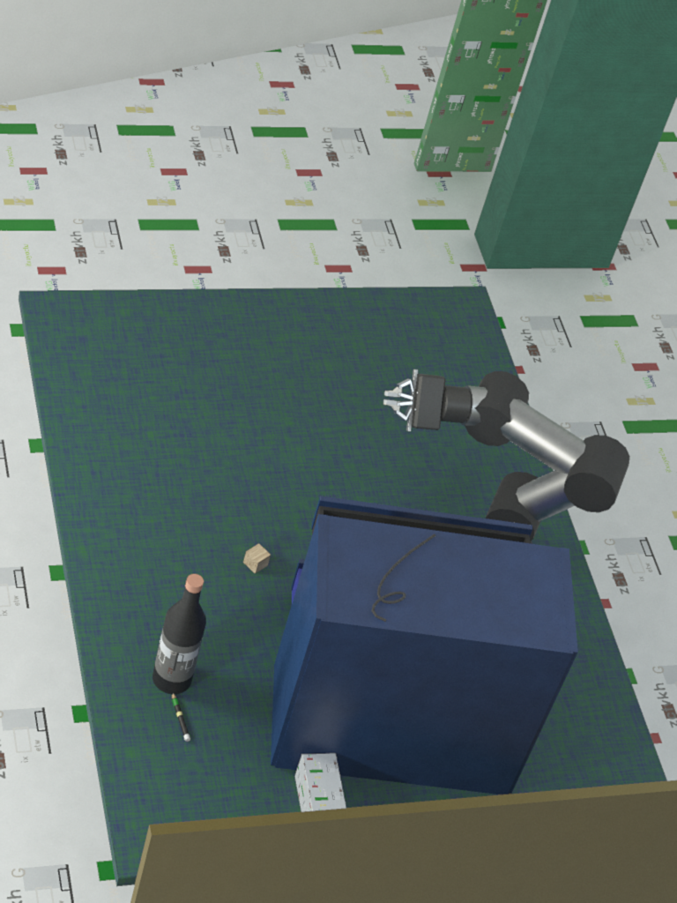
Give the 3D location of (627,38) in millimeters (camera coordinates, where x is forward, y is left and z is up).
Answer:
(5375, -739, 1057)

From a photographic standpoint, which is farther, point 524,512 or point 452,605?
point 524,512

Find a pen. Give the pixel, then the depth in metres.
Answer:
(181, 718), 3.935 metres

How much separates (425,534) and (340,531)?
6.13 inches

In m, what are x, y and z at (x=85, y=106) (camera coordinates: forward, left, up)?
(6.050, 0.728, 0.995)

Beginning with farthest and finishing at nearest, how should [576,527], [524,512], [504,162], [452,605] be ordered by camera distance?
[504,162], [576,527], [524,512], [452,605]

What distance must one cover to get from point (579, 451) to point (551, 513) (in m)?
0.154

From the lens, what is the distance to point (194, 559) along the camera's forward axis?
4.209 metres

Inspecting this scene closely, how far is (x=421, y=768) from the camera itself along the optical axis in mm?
3912

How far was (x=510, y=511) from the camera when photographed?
4195 mm

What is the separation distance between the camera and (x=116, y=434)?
4393mm

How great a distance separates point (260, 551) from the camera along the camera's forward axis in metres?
4.211

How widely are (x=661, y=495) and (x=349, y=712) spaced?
190.3cm

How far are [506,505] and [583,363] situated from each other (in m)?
1.609

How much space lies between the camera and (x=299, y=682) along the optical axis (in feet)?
12.212

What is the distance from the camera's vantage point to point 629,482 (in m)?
5.469

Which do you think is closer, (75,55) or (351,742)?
(351,742)

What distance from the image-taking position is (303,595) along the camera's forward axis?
12.433 feet
